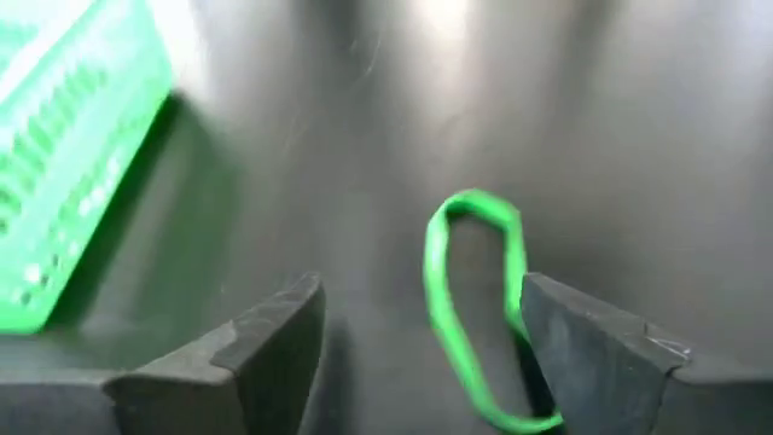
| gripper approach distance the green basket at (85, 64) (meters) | 0.04 |
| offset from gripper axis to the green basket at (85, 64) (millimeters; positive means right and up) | [-110, 60] |
